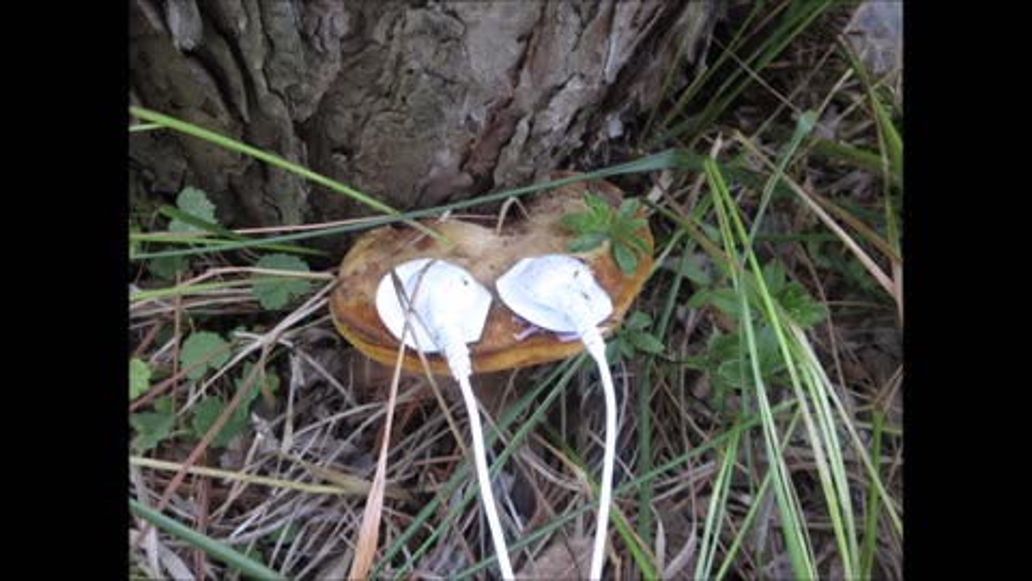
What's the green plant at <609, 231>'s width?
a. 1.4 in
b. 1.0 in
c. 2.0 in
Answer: a. 1.4 in
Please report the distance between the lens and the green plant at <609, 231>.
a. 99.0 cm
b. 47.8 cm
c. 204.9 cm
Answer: b. 47.8 cm
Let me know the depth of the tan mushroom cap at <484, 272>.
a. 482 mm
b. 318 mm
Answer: a. 482 mm
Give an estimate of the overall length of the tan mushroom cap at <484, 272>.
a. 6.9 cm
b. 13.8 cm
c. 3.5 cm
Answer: b. 13.8 cm
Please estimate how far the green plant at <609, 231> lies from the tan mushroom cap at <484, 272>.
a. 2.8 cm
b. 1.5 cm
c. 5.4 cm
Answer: c. 5.4 cm
